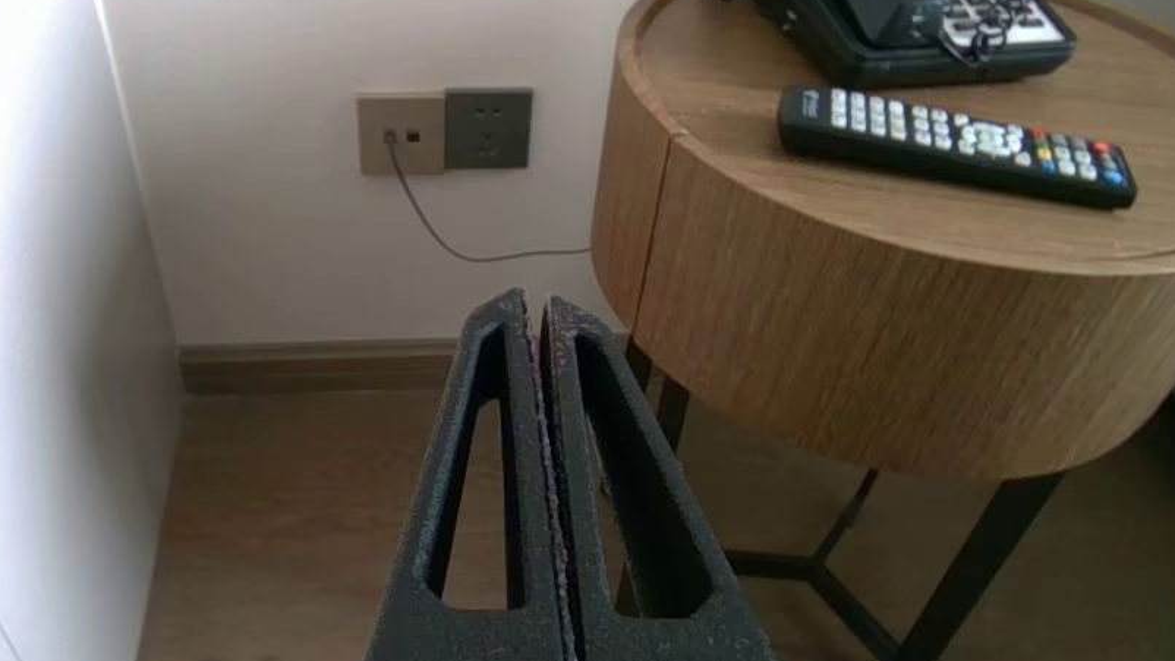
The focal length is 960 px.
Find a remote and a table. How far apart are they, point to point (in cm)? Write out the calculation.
Remote: at (958, 145), depth ≈ 49.3 cm
Table: at (925, 315), depth ≈ 46.9 cm
Offset across the image ≈ 9.4 cm
Depth offset = 49.3 - 46.9 = 2.4 cm
Distance = √(offset across the image² + depth offset²) = √(9.4² + 2.4²) = 9.7 cm
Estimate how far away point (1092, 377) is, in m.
0.483
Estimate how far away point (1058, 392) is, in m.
0.488
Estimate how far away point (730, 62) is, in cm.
59.6
